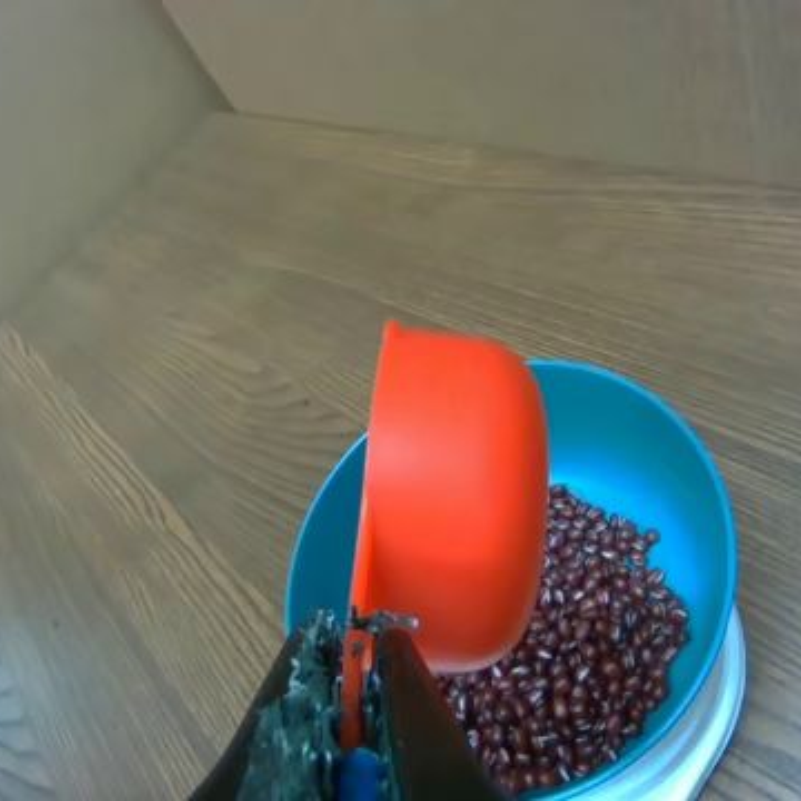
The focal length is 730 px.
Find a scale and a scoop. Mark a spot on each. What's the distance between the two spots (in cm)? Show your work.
Scale: at (690, 746), depth: about 25.8 cm
Scoop: at (457, 441), depth: about 12.2 cm
Offset in the image plane: about 15.5 cm
Depth offset = 25.8 - 12.2 = 13.6 cm
Straight-line distance = sqrt(offset in the image plane^2 + depth offset^2) = sqrt(15.5^2 + 13.6^2) = 20.6 cm
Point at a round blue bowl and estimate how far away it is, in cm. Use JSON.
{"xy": [630, 459], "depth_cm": 29.0}
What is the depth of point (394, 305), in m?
0.53
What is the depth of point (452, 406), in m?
0.12
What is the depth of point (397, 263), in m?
0.56
